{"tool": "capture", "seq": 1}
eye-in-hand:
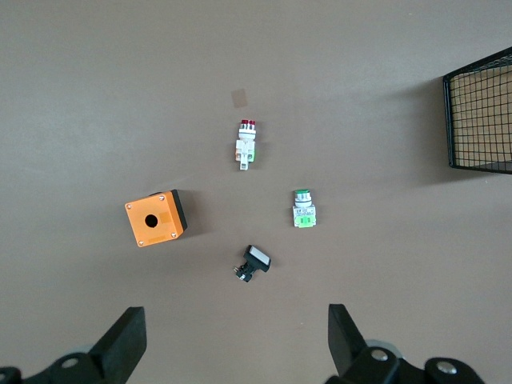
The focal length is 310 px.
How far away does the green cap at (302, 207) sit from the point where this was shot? about 532 mm
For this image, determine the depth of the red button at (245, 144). about 514 mm
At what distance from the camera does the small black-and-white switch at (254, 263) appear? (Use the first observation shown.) about 541 mm
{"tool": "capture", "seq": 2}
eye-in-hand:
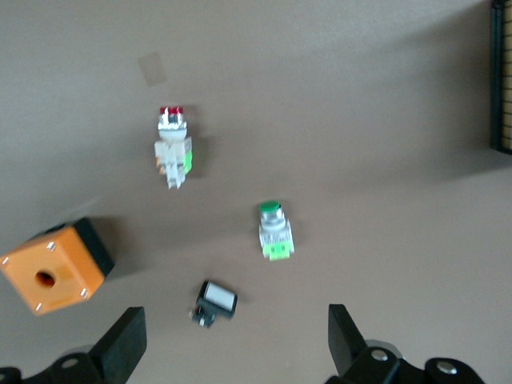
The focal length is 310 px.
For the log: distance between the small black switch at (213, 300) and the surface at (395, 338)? about 270 mm
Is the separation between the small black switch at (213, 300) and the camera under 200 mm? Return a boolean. false
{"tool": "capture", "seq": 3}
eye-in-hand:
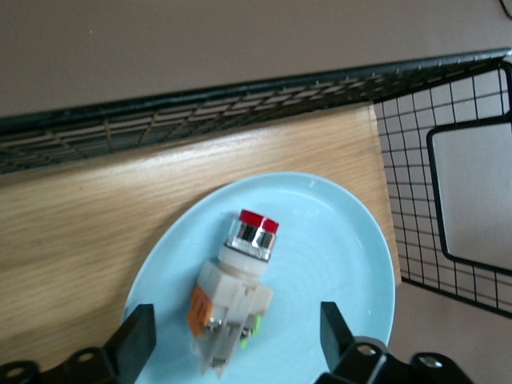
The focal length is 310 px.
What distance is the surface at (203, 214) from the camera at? about 177 mm
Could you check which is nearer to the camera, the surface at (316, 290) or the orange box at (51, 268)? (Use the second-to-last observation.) the orange box at (51, 268)
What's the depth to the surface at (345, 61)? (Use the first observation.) about 516 mm
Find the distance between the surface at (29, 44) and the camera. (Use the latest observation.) about 271 mm
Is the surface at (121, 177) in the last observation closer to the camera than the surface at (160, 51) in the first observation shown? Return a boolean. true
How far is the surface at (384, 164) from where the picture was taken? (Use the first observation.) about 540 mm
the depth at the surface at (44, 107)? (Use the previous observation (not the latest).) about 333 mm
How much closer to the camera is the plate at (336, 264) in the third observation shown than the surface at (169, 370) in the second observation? 245 mm
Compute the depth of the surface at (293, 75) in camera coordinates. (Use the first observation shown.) about 522 mm
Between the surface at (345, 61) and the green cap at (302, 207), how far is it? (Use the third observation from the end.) about 257 mm
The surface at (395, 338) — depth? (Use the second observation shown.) about 443 mm
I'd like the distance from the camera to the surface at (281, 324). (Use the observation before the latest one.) about 433 mm
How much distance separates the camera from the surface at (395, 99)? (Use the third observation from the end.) about 523 mm
